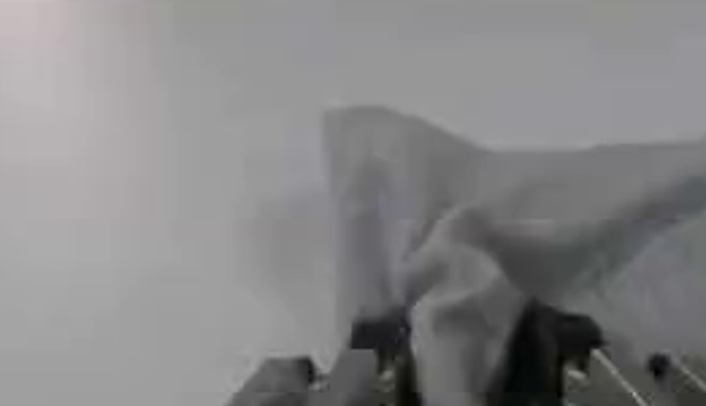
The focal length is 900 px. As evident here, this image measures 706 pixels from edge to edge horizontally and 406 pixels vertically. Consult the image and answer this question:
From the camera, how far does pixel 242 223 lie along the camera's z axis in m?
0.298

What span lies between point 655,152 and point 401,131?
8.5 cm

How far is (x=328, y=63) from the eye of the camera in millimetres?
382

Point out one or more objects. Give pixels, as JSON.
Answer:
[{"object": "shirt", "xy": [472, 277]}]

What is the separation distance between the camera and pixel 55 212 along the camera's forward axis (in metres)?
0.314

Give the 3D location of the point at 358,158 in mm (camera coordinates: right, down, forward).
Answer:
(2, -14, 272)

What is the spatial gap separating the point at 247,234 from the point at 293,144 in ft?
0.172

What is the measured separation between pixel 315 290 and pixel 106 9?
0.247m

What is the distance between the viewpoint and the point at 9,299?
10.99 inches

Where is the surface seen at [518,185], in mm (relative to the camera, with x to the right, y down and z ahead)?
(51, -6, 272)

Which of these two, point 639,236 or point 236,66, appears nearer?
point 639,236

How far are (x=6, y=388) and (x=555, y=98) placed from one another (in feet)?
0.701

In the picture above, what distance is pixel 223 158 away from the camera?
0.331 meters

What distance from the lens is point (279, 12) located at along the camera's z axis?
16.95 inches

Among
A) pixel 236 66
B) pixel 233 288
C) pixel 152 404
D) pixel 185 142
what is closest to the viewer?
pixel 152 404

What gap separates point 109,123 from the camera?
360mm

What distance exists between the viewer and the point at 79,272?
0.935 feet

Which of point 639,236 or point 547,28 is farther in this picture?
point 547,28
